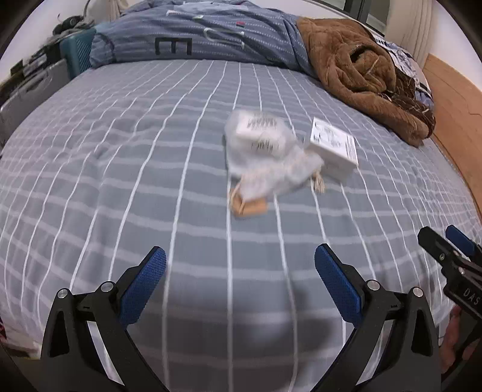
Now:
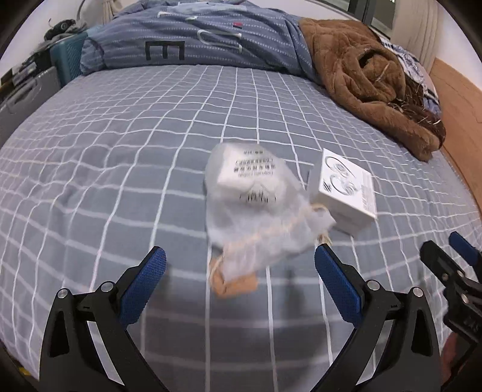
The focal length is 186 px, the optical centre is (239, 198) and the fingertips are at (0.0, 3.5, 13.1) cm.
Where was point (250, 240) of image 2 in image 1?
[261, 172]
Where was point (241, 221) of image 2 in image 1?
[253, 162]
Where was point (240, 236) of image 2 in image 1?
[253, 170]
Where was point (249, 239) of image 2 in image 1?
[260, 172]
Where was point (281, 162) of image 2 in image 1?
[281, 122]
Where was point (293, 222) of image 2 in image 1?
[292, 164]
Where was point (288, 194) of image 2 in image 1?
[287, 144]
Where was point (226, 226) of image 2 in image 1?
[242, 164]
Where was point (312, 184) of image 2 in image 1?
[305, 143]
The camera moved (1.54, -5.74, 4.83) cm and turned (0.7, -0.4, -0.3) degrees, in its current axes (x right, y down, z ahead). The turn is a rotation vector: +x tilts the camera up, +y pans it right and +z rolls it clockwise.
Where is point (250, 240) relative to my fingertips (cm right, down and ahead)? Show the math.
Same point in image 1: (261, 172)
Lens distortion: small
With the camera's turn undone = (261, 172) rotated by (-0.7, 0.4, 0.3) degrees = (262, 174)
Shift in y = 174 - 240 = -66 px
Pixels from centre = 174 - 198 = -24 px
Depth = (focal length * move down - pixels from centre * move ahead) / shift = (186 * (-5.74) - (-24) * 4.83) / (-66) = (-1067.64 - (-115.92)) / (-66) = -951.72 / (-66) = 14.4 cm
Right of the camera = (x - centre x) * depth / focal length = (250 - 239) * 14.4 / 186 = 0.9 cm
Down from the camera = (y - centre y) * depth / focal length = (240 - 198) * 14.4 / 186 = 3.3 cm
Offset = (right, down, depth) - fingertips = (0.9, 3.3, 14.4) - (0.0, 3.5, 13.1) = (0.9, -0.2, 1.3) cm
Between the fingers? maybe
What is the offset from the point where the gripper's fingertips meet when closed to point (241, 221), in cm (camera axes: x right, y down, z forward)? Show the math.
Same point in image 1: (253, 162)
Lens distortion: small
With the camera's turn undone = (253, 162) rotated by (-0.7, 0.4, 0.3) degrees = (254, 164)
Shift in y = 164 - 221 = -57 px
Pixels from centre = 164 - 198 = -34 px
Depth = (focal length * move down - pixels from centre * move ahead) / shift = (186 * (-5.74) - (-34) * 4.83) / (-57) = (-1067.64 - (-164.22)) / (-57) = -903.42 / (-57) = 15.8 cm
Right of the camera = (x - centre x) * depth / focal length = (241 - 239) * 15.8 / 186 = 0.2 cm
Down from the camera = (y - centre y) * depth / focal length = (221 - 198) * 15.8 / 186 = 2.0 cm
Offset = (right, down, depth) - fingertips = (0.2, 2.0, 15.8) - (0.0, 3.5, 13.1) = (0.2, -1.5, 2.7) cm
Between the fingers? no
